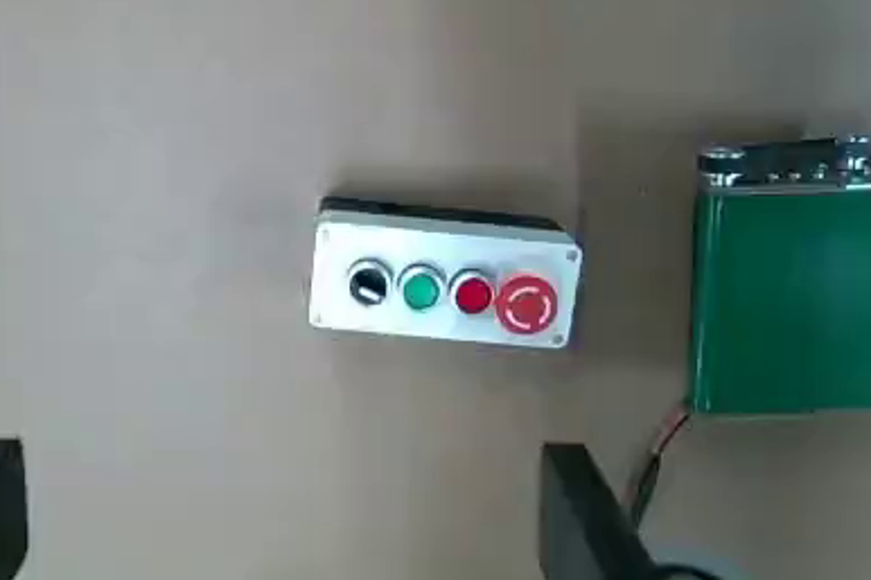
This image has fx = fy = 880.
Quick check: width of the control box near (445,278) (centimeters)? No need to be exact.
8 centimeters
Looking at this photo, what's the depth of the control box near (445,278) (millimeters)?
557 millimeters
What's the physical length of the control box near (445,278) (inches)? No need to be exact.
7 inches
